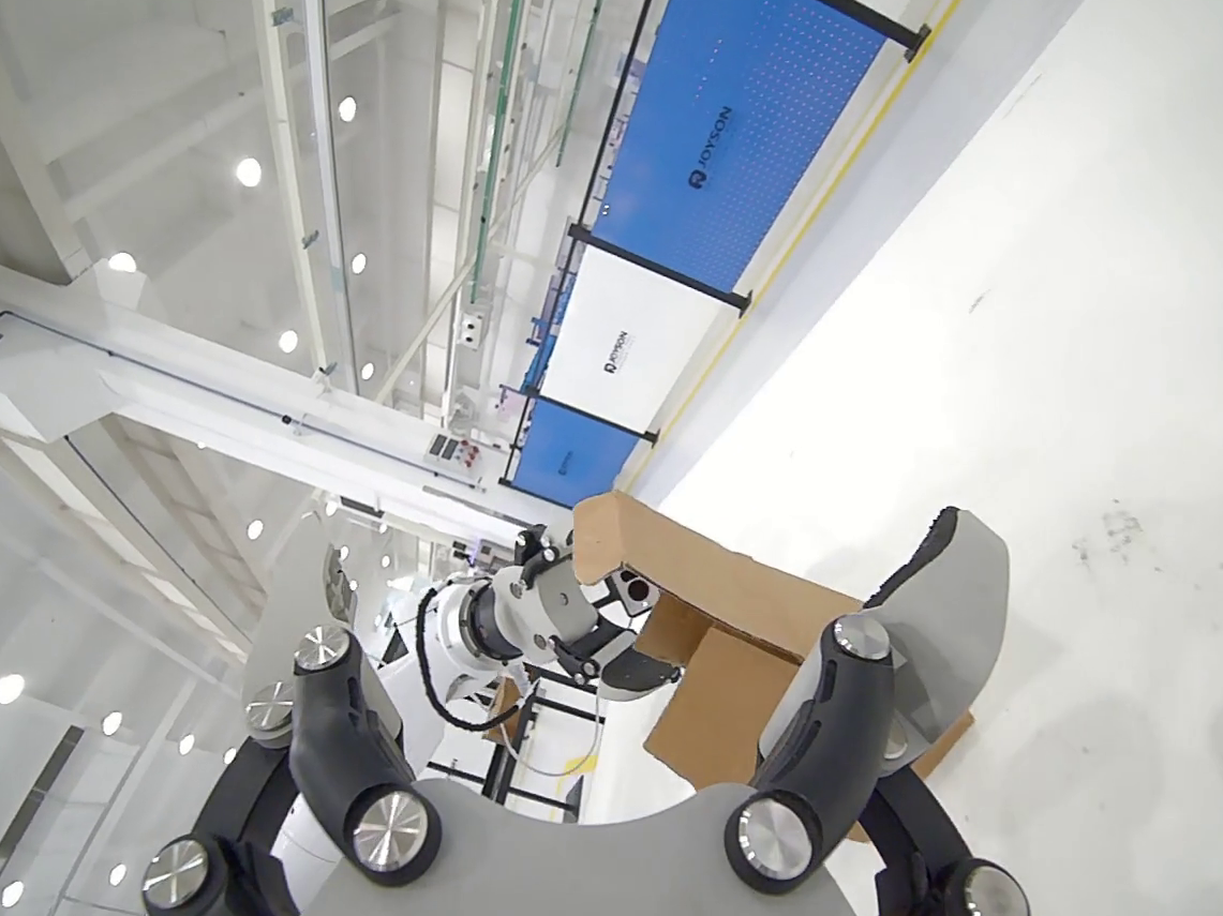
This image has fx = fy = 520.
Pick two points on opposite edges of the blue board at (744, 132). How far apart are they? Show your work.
Actual span ≈ 82.2 cm
Edge pixels: (641, 86), (809, 162)
Span in pixels = √((809 − 641)² + (162 − 86)²) = 184 px
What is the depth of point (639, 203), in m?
2.536
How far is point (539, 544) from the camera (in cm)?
33.6
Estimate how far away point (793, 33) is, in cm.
198.1
